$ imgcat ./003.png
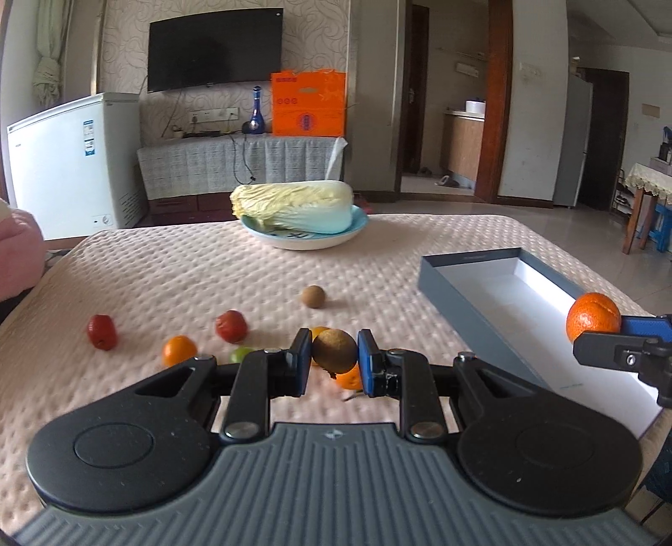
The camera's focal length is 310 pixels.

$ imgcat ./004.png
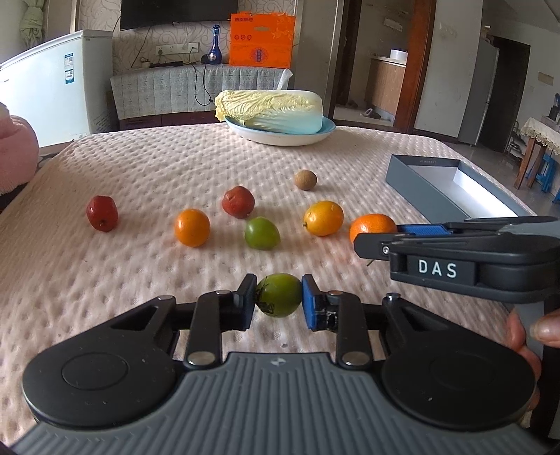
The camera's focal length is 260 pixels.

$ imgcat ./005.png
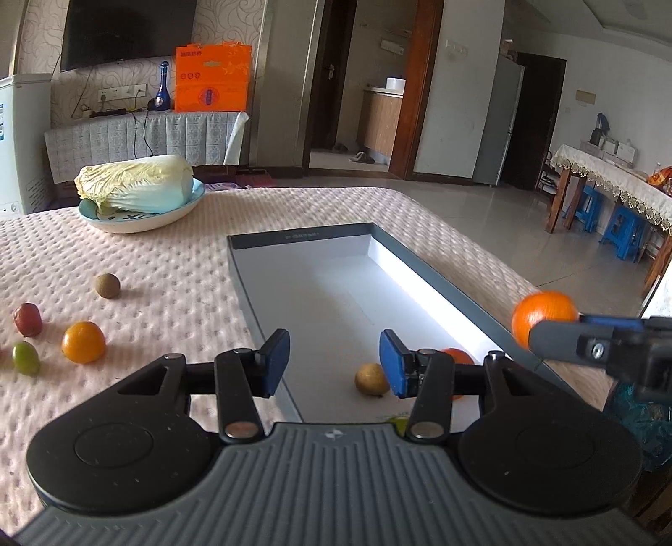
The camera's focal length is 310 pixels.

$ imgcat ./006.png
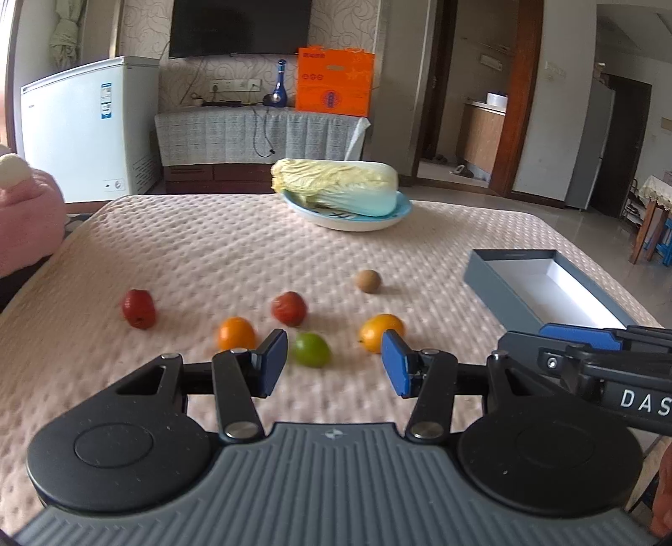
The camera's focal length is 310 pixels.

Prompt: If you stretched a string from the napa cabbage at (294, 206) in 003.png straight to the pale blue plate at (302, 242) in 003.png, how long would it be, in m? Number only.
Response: 0.07

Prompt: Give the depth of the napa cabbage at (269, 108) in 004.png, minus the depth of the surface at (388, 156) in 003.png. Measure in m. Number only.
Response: -1.75

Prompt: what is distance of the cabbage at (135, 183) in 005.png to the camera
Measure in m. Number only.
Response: 0.35

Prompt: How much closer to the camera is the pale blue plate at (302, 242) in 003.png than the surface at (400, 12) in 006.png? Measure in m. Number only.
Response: 1.17

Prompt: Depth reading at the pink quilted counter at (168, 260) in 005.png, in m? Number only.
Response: 0.32

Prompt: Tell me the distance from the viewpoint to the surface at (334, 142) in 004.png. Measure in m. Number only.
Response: 0.46

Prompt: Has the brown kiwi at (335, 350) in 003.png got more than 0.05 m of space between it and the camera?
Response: Yes

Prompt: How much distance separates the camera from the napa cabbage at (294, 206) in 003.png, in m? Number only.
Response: 0.46

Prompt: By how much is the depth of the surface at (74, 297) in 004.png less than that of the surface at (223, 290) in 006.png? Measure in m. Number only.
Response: 0.15

